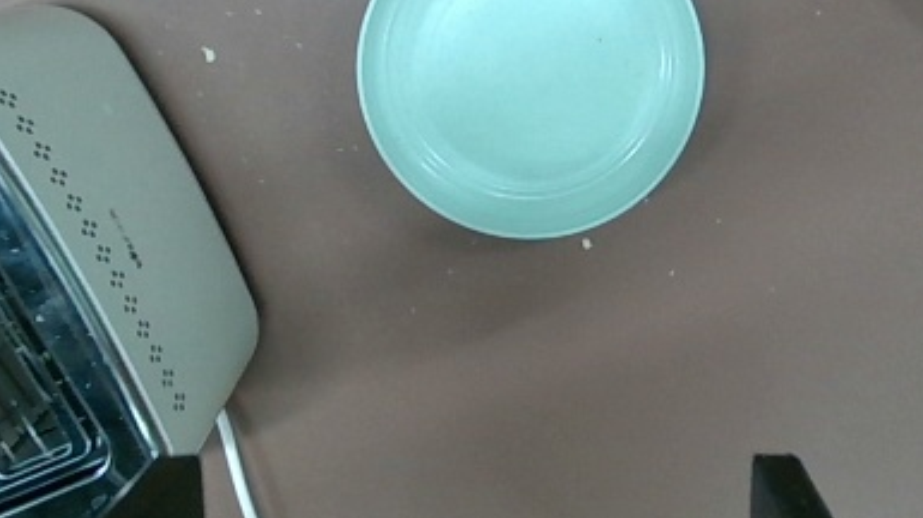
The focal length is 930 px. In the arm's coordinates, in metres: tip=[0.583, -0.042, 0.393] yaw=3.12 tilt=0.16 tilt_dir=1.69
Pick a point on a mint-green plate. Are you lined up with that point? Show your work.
Mint-green plate: pixel (528, 51)
Where the gripper would land: (506, 62)
Error right in the image ≈ 0.014 m
Error up in the image ≈ 0.006 m
Image right, in the arm's axes = (cos(yaw), sin(yaw)) = (cos(3.12), sin(3.12)) = (-1.000, 0.022)
Image up, in the arm's axes = (-sin(yaw), cos(yaw)) = (-0.022, -1.000)
Move = error right × image right + error up × image up = 0.014 × (-1.000, 0.022) + 0.006 × (-0.022, -1.000) = (-0.014, -0.006) m
Goal = tip + move = (0.583, -0.042) + (-0.014, -0.006) = (0.569, -0.048) m
Length of the move = √((-0.014)² + (-0.006)²) = 0.015 m
Lined up (within 0.02 m)? 0.015 < 0.02, so yes
